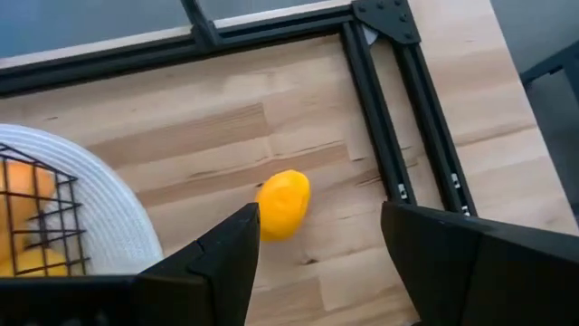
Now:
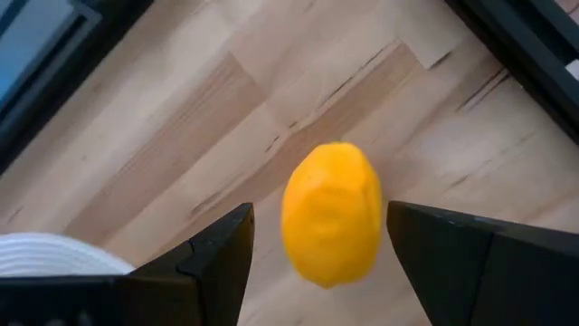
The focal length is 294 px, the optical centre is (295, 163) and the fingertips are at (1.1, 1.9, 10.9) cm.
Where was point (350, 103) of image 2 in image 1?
[310, 158]
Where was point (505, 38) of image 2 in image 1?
[384, 163]
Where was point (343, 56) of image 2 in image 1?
[316, 135]
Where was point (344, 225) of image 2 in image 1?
[290, 208]
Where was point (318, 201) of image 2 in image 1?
[282, 193]
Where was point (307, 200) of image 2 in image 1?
[276, 190]
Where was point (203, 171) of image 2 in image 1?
[212, 155]
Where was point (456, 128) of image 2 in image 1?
[352, 192]
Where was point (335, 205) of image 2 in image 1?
[289, 198]
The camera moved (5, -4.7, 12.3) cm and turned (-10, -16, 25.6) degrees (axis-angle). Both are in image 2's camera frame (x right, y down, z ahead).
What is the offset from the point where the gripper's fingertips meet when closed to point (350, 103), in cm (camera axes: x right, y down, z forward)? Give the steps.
Match in image 1: (310, 158)
Lens distortion: small
Without the rotation = (310, 158) rotated by (10, 16, -25.6) degrees = (378, 80)
Shift in x = 378 - 350 = 28 px
Pixels from centre = 378 - 295 = 83 px
Depth = (focal length · move right - pixels from centre · move ahead) / shift = (294 · 5 - 83 · 12.3) / 28 = (1470 - 1020.9) / 28 = 449.1 / 28 = 16.0 cm
Right of the camera = (x - centre x) · depth / focal length = (350 - 295) · 16.0 / 294 = 3.0 cm
Down from the camera = (y - centre y) · depth / focal length = (103 - 163) · 16.0 / 294 = -3.3 cm
Offset = (right, down, depth) - fingertips = (3.0, -3.3, 16.0) - (1.1, 1.9, 10.9) = (1.9, -5.2, 5.1) cm
Is that point where the fingertips would close? no
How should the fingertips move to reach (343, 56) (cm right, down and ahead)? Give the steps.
Match in image 1: (316, 135)
Lens distortion: small
Without the rotation = (316, 135) rotated by (10, 16, -25.6) degrees = (374, 54)
Shift in x = 374 - 343 = 31 px
Pixels from centre = 374 - 295 = 79 px
Depth = (focal length · move right - pixels from centre · move ahead) / shift = (294 · 5 - 79 · 12.3) / 31 = (1470 - 971.7) / 31 = 498.3 / 31 = 16.1 cm
Right of the camera = (x - centre x) · depth / focal length = (343 - 295) · 16.1 / 294 = 2.6 cm
Down from the camera = (y - centre y) · depth / focal length = (56 - 163) · 16.1 / 294 = -5.9 cm
Offset = (right, down, depth) - fingertips = (2.6, -5.9, 16.1) - (1.1, 1.9, 10.9) = (1.5, -7.8, 5.2) cm
Is that point where the fingertips would close? no
